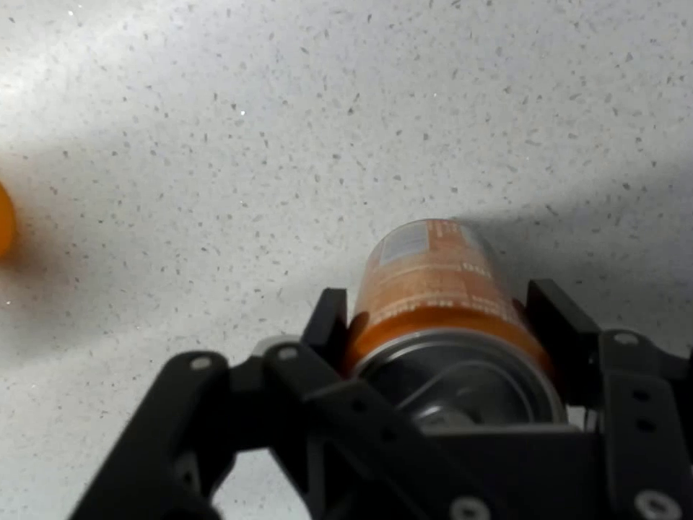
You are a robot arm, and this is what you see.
**Question:** Need depth of the spot at pixel (0, 415) from the camera. Answer in cm. Number only.
**Answer:** 28.9

**Question:** Ranking the spot at pixel (494, 73) and the spot at pixel (73, 208) by distance from the camera, which comes out farther?
**Answer:** spot at pixel (73, 208)

**Question:** How far into the scene is the spot at pixel (224, 162), counting from the camera? Answer in cm. Number only.
**Answer:** 23.3

**Question:** Work out how far the spot at pixel (456, 84) is from the camera's viewpoint. Answer in cm. Number only.
**Answer:** 21.0

**Question:** Estimate depth: the spot at pixel (691, 134). Answer in cm. Number only.
**Answer:** 20.2

**Question:** Determine whether the spot at pixel (309, 131) is located at a distance greater than 9 centimeters from the camera.
**Answer:** Yes.

**Question:** How far is it from the spot at pixel (494, 73) over to the spot at pixel (456, 84)? Answer in cm. Number only.
**Answer:** 1.5

